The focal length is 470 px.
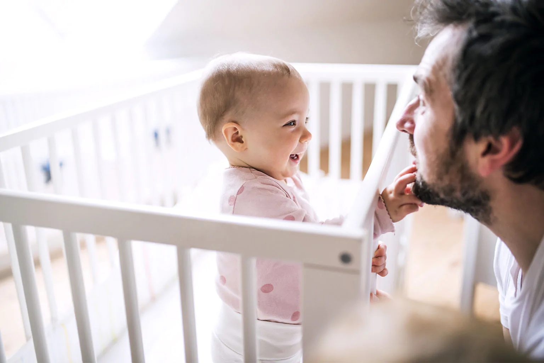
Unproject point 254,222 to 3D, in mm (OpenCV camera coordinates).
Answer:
(-20, 47, 537)

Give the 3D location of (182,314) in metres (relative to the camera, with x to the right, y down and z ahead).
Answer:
(-0.12, 0.18, 0.62)

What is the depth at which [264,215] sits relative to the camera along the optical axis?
83 cm

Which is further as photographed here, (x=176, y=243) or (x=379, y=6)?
(x=379, y=6)

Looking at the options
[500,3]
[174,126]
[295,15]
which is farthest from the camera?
[295,15]

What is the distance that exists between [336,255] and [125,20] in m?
2.12

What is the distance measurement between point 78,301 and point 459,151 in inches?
23.0

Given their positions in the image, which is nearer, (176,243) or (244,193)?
(176,243)

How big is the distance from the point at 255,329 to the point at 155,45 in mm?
2077

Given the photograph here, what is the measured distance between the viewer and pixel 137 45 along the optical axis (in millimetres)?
2336

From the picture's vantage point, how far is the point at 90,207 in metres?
0.60

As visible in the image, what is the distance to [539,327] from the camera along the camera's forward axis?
0.60 m

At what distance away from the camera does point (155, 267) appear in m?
1.48

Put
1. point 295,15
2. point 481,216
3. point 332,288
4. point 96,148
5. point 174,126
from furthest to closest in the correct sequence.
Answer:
point 295,15
point 174,126
point 96,148
point 481,216
point 332,288

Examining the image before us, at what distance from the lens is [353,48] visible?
2951 millimetres

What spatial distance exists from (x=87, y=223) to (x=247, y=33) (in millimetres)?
2238

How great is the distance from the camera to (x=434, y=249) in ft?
7.32

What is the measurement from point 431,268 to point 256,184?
57.6 inches

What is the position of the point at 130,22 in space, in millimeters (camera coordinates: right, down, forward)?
(-691, -775, 2289)

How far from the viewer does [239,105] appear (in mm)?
880

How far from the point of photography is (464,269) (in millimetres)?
1651

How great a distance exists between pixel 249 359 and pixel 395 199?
36 centimetres
